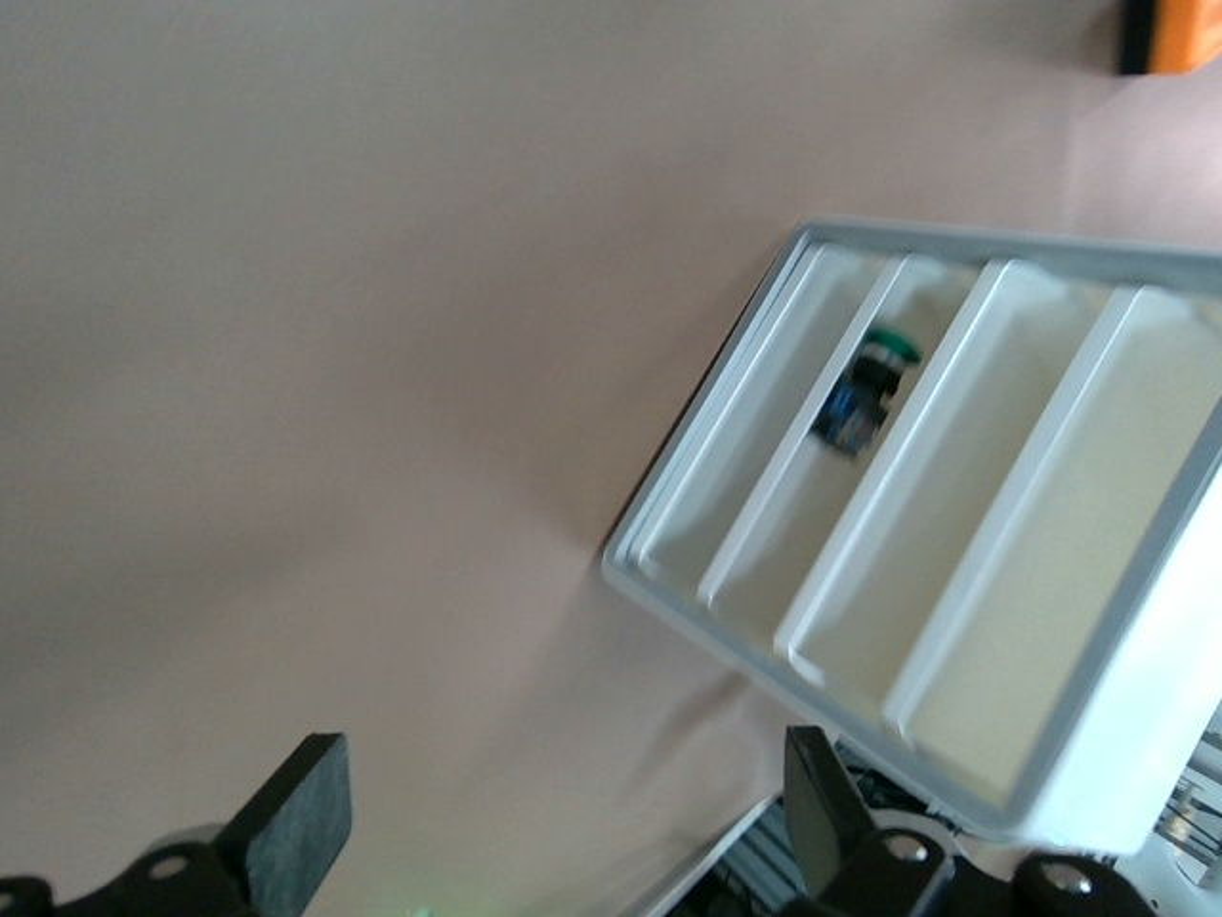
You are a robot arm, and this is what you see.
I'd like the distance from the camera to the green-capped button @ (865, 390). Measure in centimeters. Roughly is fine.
45
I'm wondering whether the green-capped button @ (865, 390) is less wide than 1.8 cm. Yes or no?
No.
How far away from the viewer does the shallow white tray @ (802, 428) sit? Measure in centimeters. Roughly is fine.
45
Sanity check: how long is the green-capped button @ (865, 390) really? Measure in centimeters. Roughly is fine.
8
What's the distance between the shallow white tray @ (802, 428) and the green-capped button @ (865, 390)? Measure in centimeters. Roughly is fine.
4
